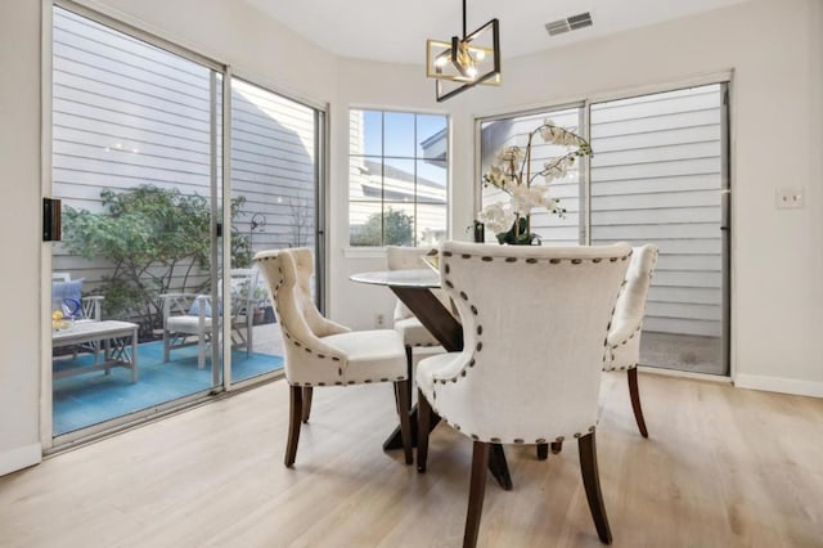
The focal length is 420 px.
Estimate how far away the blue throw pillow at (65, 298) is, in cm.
211.5
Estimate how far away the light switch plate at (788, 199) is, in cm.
279.1
